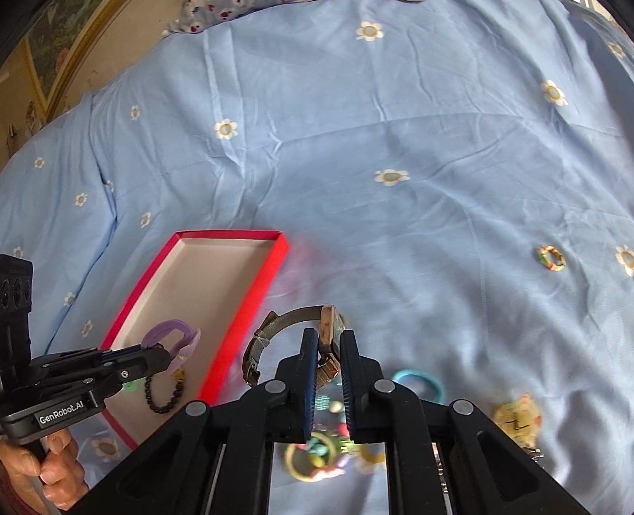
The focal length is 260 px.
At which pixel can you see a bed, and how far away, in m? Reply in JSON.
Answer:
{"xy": [404, 148], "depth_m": 0.338}

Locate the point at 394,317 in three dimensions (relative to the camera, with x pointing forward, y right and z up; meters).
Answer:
(0.200, 0.063, -0.049)

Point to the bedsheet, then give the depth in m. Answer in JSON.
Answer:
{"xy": [404, 128], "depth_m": 0.343}

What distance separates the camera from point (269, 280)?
0.893 ft

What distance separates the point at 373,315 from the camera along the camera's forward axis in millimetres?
209

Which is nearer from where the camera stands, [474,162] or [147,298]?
[474,162]

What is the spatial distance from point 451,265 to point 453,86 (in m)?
0.305

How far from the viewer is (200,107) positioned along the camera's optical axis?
0.421 meters

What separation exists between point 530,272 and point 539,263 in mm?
17

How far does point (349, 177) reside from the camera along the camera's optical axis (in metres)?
0.353

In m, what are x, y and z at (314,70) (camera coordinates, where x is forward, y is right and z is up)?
(0.373, -0.007, 0.333)

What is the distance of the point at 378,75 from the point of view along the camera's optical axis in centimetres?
34.4

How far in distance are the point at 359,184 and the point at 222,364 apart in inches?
10.65

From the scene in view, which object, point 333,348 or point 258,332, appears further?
point 258,332

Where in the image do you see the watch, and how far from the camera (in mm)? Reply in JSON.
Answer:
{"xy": [327, 330], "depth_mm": 124}

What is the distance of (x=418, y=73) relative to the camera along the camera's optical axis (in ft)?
1.039

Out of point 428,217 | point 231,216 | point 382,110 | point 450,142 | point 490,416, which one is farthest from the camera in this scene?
point 231,216

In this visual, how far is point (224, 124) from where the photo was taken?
431 mm

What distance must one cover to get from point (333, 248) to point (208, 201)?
32.8 cm

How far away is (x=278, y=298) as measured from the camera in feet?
0.867
